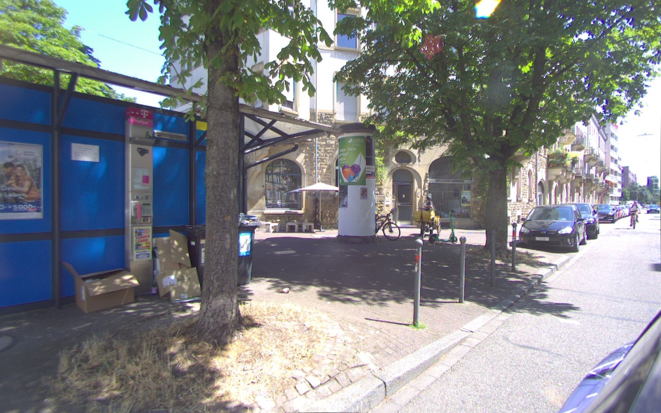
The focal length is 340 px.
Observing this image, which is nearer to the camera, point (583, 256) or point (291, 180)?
point (583, 256)

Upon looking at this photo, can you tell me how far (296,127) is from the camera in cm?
667

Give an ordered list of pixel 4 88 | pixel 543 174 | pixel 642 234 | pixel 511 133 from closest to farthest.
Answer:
pixel 4 88 < pixel 511 133 < pixel 642 234 < pixel 543 174

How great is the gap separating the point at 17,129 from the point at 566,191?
41.6 meters

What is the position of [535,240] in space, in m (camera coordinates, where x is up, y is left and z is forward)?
(-1.28, -7.32, 11.97)

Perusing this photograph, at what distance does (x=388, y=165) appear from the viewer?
59.1ft

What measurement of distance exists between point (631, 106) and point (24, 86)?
13.2 metres

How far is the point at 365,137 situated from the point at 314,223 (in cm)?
633

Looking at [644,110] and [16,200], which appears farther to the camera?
[644,110]

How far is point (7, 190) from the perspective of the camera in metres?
3.97

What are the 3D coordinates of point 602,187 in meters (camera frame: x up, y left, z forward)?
(2.45, -47.25, 58.46)

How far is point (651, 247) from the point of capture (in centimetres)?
1188

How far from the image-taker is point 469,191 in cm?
1924

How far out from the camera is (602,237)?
597 inches

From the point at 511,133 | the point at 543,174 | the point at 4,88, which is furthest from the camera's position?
the point at 543,174

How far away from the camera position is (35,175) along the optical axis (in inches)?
163

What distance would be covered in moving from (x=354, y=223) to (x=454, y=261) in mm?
4374

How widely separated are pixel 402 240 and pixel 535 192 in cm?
1822

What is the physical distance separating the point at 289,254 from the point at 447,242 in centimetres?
618

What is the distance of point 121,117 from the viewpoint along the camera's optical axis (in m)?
4.80

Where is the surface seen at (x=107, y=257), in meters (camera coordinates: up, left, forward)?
(-0.73, 3.00, 4.70)

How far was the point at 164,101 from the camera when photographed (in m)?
2.99

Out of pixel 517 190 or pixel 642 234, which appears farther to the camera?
pixel 517 190
